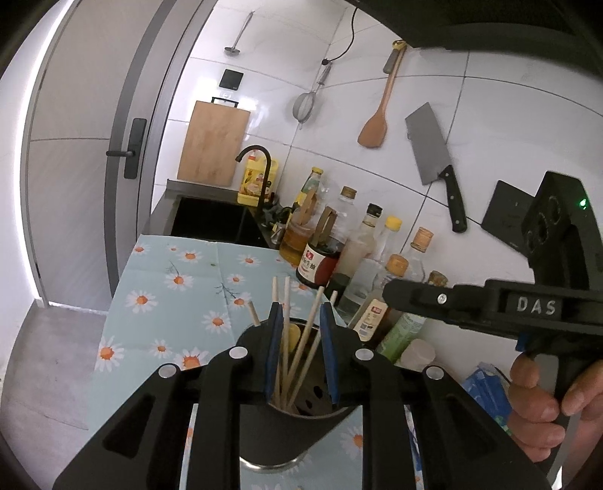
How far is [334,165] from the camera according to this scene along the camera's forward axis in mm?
704

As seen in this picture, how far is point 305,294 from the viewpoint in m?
0.54

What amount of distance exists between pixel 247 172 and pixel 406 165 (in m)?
0.72

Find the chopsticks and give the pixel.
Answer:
(286, 332)

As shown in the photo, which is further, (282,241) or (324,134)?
(324,134)

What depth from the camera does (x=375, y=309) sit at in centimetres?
37.3

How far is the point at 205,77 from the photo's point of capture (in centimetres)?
71.5

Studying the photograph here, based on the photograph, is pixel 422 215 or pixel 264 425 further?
pixel 422 215

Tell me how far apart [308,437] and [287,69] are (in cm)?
118.5

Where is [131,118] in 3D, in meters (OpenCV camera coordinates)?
(-0.749, -0.584, 0.683)

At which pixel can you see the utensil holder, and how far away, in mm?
[290, 434], 126 mm

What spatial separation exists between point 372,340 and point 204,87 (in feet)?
3.54

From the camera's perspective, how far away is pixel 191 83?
710 millimetres

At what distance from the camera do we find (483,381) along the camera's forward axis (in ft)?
0.76

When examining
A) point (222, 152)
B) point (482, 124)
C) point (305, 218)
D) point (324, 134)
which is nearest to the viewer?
point (482, 124)

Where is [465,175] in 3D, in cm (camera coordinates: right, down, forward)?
(29.4, -13.9, 32.9)

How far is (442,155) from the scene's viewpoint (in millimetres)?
360

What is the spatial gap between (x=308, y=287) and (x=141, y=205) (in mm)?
897

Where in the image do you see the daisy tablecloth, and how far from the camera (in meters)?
(170,287), 0.399 meters

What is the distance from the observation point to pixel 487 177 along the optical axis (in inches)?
11.40
